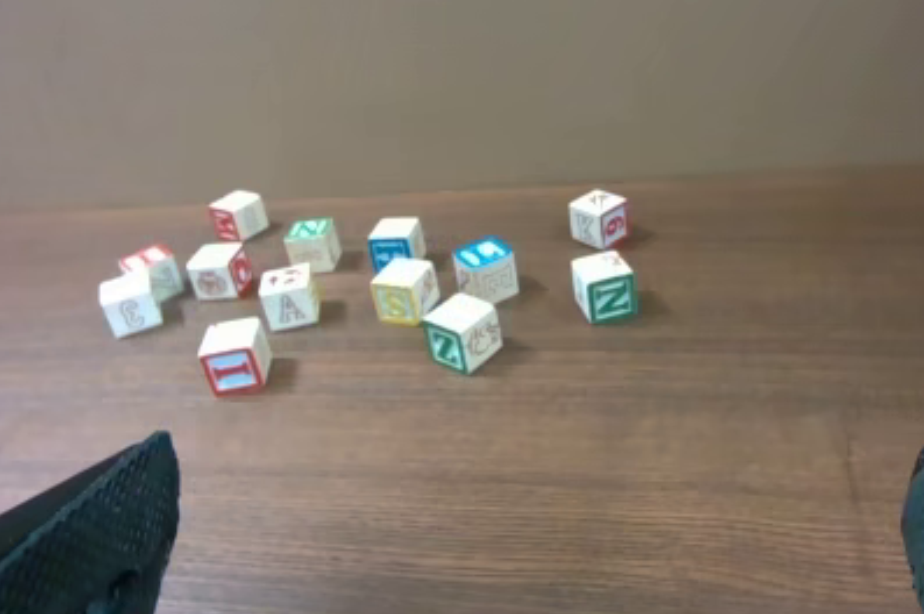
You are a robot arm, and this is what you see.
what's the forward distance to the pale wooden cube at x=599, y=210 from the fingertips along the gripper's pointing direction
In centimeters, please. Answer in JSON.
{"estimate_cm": 40.1}
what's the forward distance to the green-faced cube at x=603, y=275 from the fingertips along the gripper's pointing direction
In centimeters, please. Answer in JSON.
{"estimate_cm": 31.5}
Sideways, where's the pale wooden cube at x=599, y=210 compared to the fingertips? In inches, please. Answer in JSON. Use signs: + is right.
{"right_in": 1.4}
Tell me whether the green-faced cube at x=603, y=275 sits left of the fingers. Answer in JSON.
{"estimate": false}
